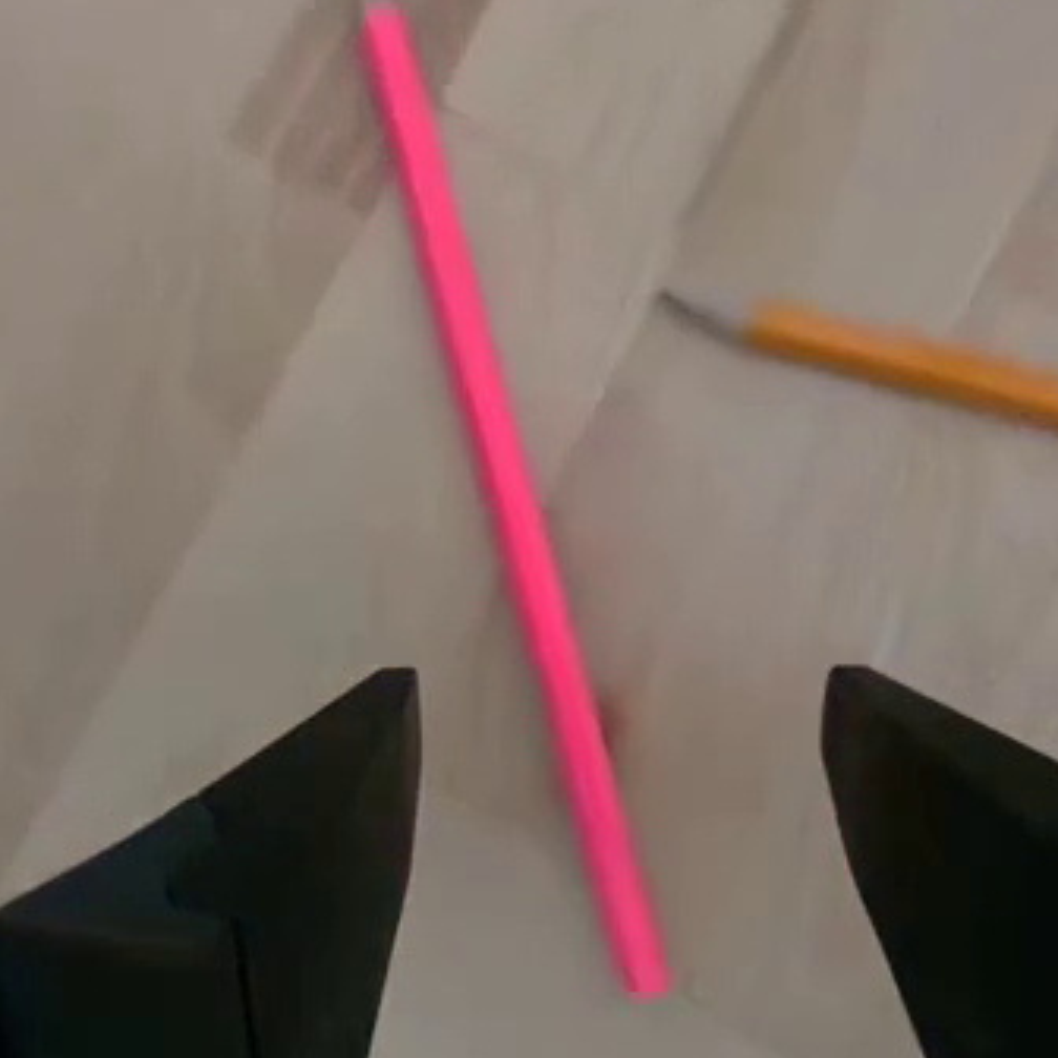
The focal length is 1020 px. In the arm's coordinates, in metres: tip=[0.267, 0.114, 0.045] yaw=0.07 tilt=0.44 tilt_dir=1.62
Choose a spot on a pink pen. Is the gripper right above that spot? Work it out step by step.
Pink pen: pixel (385, 33)
Going straight down, the gripper lands at: (584, 675)
Error right in the picture ≈ -0.033 m
Error up in the picture ≈ 0.104 m
Picture right, in the arm's axes = (cos(yaw), sin(yaw)) = (cos(0.07), sin(0.07)) = (0.998, 0.070)
Picture up, in the arm's axes = (-sin(yaw), cos(yaw)) = (-0.070, 0.998)
Move = error right × picture right + error up × picture up = -0.033 × (0.998, 0.070) + 0.104 × (-0.070, 0.998) = (-0.040, 0.101) m
Target = tip + move = (0.267, 0.114) + (-0.040, 0.101) = (0.227, 0.215) m
Distance to move = √((-0.040)² + 0.101²) = 0.109 m
Lined up (within 0.02 m)? 0.109 ≥ 0.02, so no
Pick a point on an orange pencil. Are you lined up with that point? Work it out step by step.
Orange pencil: pixel (889, 357)
Going straight down, the gripper lands at: (584, 675)
Error right in the picture ≈ 0.050 m
Error up in the picture ≈ 0.052 m
Picture right, in the arm's axes = (cos(yaw), sin(yaw)) = (cos(0.07), sin(0.07)) = (0.998, 0.070)
Picture up, in the arm's axes = (-sin(yaw), cos(yaw)) = (-0.070, 0.998)
Move = error right × picture right + error up × picture up = 0.050 × (0.998, 0.070) + 0.052 × (-0.070, 0.998) = (0.046, 0.055) m
Target = tip + move = (0.267, 0.114) + (0.046, 0.055) = (0.313, 0.169) m
Distance to move = √(0.046² + 0.055²) = 0.072 m
Lined up (within 0.02 m)? 0.072 ≥ 0.02, so no
